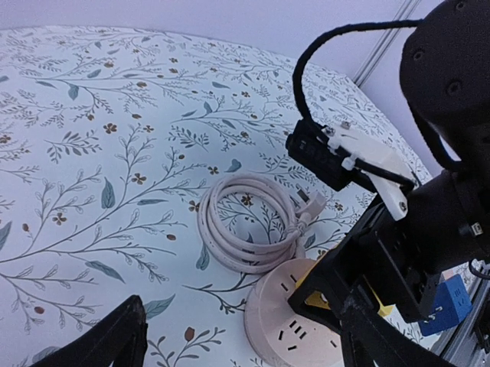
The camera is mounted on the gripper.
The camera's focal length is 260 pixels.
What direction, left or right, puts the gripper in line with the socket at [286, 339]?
Right.
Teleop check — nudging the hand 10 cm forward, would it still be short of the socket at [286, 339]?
No.
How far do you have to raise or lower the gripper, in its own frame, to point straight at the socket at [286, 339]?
9.3 cm down.
